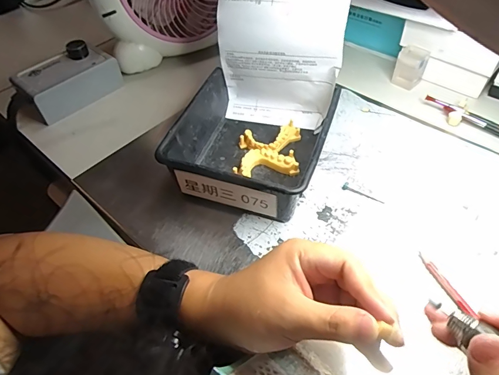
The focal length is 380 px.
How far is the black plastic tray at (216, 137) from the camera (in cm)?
43.9
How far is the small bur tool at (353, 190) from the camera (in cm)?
42.3
